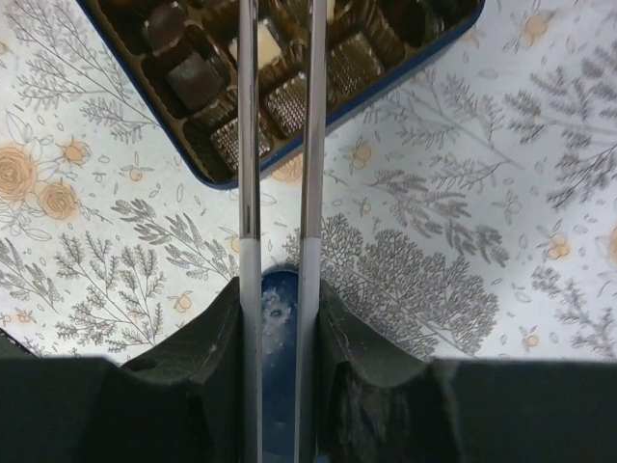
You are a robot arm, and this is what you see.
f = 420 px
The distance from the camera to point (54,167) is 11.5 inches.
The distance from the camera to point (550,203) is 11.1 inches.
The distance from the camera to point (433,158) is 11.1 inches.
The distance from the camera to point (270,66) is 10.1 inches.
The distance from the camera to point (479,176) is 11.1 inches.
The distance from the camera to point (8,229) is 11.8 inches.
